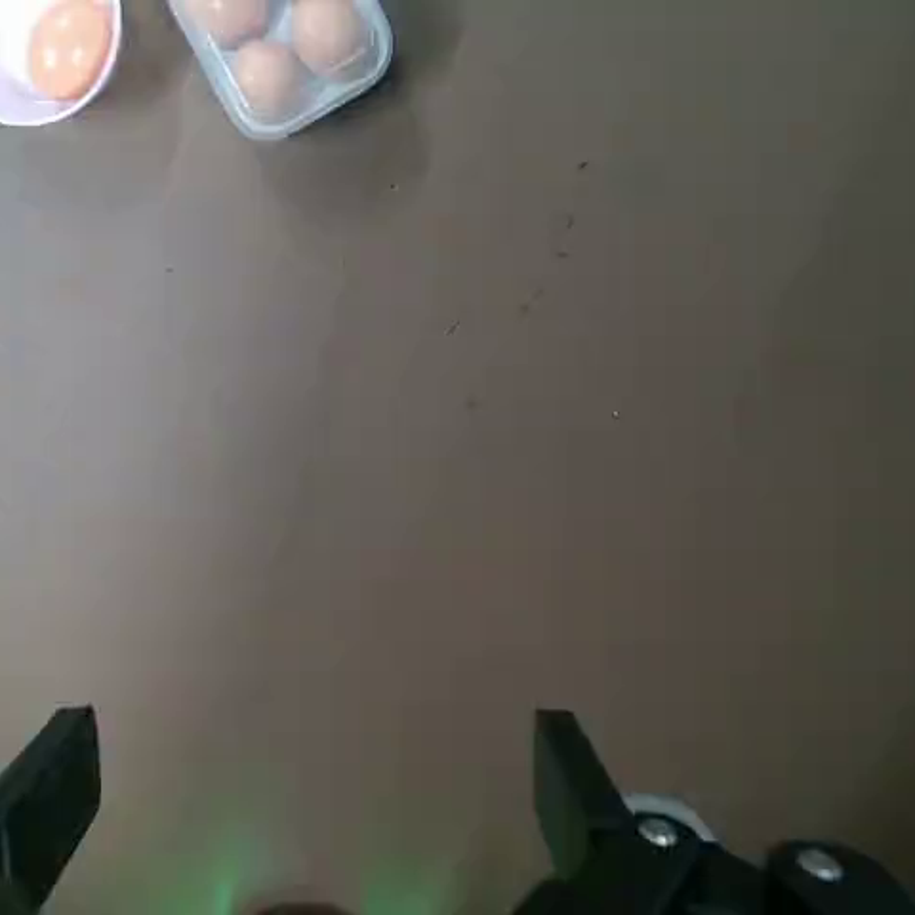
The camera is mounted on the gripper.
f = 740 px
[request] How far are the gripper fingertips from the egg at (328,27)?
[reply] about 14.4 inches
